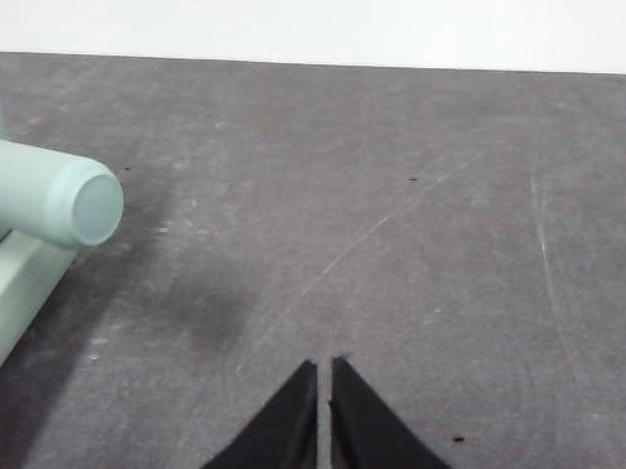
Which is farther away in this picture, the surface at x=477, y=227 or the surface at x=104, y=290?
The surface at x=477, y=227
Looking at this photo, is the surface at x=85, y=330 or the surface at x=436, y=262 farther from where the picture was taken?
The surface at x=436, y=262
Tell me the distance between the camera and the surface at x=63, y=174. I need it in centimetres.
~18.4cm
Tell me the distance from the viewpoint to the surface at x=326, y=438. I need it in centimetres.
~24.6cm
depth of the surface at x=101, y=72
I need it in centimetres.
~63.7cm
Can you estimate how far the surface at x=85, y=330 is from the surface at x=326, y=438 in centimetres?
~13.9cm
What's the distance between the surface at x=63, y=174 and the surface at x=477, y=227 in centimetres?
~28.5cm
